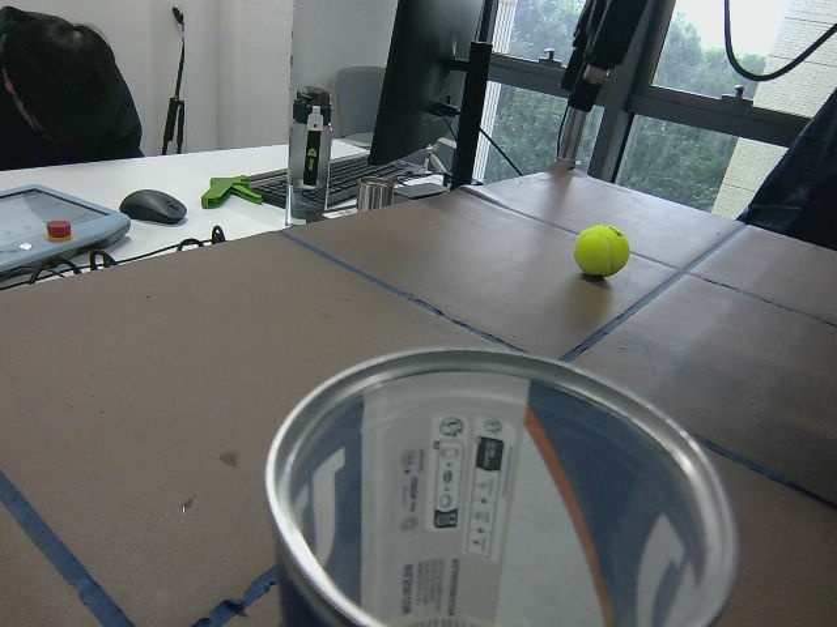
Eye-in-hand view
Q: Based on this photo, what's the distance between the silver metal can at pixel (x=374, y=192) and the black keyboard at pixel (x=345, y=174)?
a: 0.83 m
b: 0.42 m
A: b
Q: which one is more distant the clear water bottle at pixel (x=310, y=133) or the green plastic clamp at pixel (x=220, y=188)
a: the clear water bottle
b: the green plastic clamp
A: b
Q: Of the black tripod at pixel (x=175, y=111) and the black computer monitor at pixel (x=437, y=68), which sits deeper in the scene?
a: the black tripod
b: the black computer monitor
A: a
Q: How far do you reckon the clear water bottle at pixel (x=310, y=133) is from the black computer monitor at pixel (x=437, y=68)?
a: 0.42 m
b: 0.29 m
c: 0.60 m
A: b
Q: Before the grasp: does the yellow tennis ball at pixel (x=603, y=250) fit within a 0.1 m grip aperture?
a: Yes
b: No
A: a
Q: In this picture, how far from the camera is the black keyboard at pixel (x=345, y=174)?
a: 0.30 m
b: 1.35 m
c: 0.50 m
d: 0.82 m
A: b
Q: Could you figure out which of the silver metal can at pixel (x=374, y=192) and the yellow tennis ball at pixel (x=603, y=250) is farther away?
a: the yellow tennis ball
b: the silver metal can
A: b
